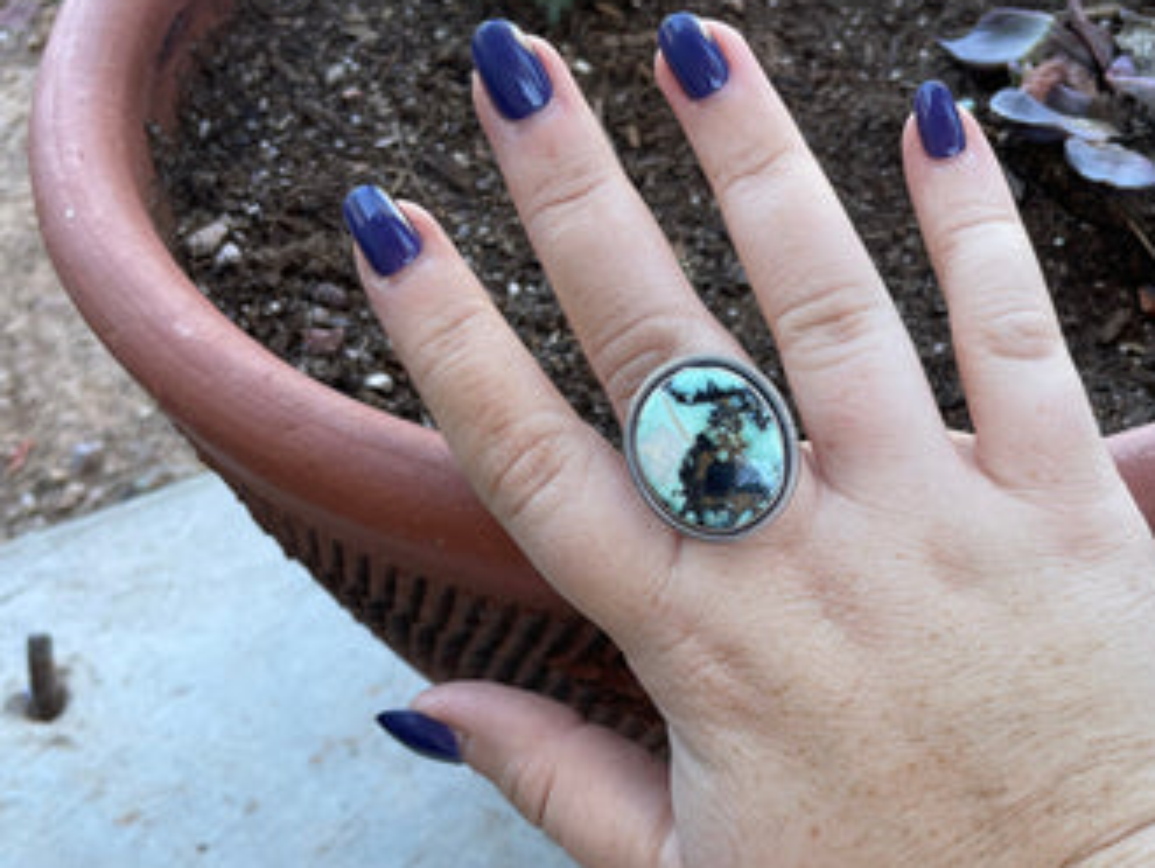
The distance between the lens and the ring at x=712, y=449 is 39 centimetres.
